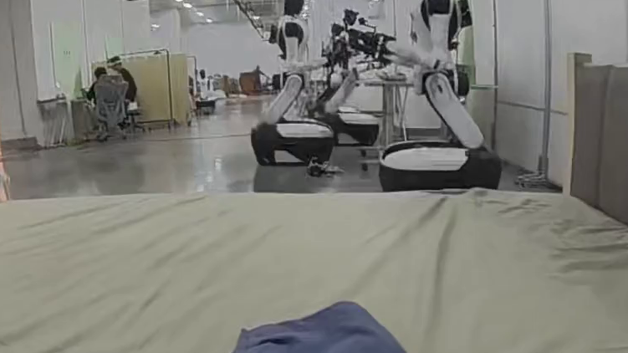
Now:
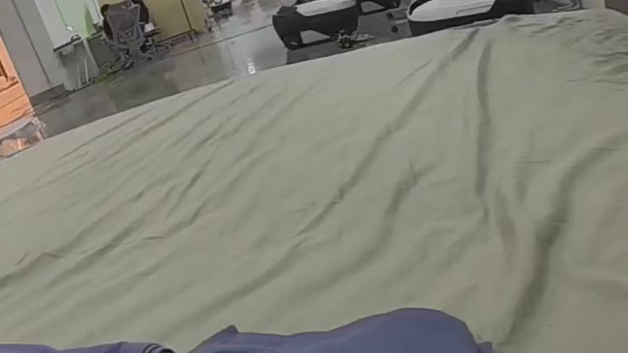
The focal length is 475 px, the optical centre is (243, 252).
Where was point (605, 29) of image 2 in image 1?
[565, 219]
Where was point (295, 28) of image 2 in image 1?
[271, 145]
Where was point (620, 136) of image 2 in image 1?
[559, 340]
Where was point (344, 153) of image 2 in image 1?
[298, 310]
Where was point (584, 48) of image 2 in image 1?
[543, 237]
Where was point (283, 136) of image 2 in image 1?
[244, 276]
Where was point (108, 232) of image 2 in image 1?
[58, 333]
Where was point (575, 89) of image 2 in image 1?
[526, 282]
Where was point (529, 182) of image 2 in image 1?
out of view
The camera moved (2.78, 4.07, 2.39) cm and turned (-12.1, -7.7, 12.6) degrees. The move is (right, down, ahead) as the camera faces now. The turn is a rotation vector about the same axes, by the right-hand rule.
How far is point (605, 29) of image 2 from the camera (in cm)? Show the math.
In image 1: (565, 219)
Lens distortion: too large to triangulate
Estimated depth ≈ 69.2 cm
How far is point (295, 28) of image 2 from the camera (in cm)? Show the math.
In image 1: (271, 145)
Lens distortion: too large to triangulate
Estimated depth ≈ 373.8 cm
